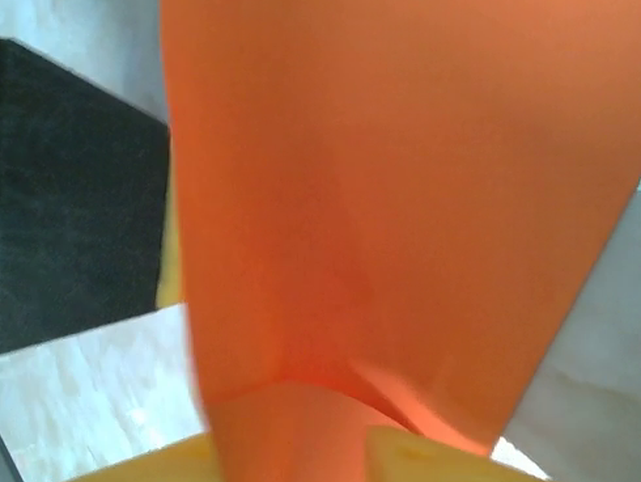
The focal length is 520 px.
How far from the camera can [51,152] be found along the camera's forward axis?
81 millimetres

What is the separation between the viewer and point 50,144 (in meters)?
0.081

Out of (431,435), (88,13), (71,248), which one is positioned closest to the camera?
(71,248)

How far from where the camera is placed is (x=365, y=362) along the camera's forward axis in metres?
0.115

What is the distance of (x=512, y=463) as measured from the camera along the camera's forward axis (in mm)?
98

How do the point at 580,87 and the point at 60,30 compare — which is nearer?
the point at 580,87

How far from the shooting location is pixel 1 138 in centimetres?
7.7

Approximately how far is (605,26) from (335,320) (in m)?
0.076

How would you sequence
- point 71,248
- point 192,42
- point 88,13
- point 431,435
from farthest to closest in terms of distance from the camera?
point 88,13
point 192,42
point 431,435
point 71,248

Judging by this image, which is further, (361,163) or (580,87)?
(361,163)

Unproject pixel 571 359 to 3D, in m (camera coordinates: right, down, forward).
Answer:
(0.044, 0.021, 0.090)

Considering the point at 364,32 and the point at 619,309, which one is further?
the point at 364,32

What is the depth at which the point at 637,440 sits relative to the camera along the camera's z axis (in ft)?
0.277

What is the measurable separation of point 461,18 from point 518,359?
0.211 ft

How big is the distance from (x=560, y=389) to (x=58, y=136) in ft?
0.314

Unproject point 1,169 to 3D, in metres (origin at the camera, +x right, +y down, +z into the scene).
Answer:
(-0.049, -0.011, 0.077)

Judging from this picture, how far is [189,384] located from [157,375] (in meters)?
0.019

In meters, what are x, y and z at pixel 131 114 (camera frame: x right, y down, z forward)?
(-0.033, -0.022, 0.088)

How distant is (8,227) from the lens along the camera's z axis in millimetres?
79

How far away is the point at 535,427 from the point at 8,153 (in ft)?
0.333

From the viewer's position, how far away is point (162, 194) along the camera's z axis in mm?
92

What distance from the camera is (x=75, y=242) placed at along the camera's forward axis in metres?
0.085
